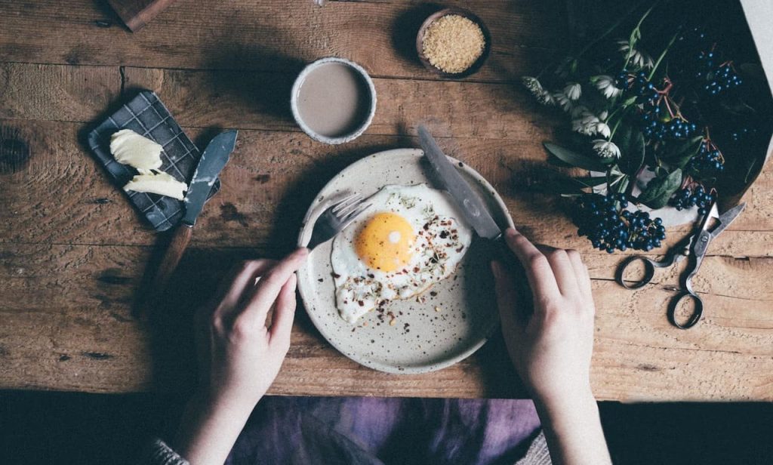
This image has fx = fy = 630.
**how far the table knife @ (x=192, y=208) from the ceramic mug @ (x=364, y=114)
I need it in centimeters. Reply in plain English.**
As the crow flies, the table knife @ (x=192, y=208) to the ceramic mug @ (x=364, y=114) is 19.4 centimeters.

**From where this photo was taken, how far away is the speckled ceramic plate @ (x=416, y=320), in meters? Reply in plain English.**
The speckled ceramic plate @ (x=416, y=320) has a depth from the camera of 0.640 meters.

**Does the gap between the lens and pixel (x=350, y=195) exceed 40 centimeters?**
Yes

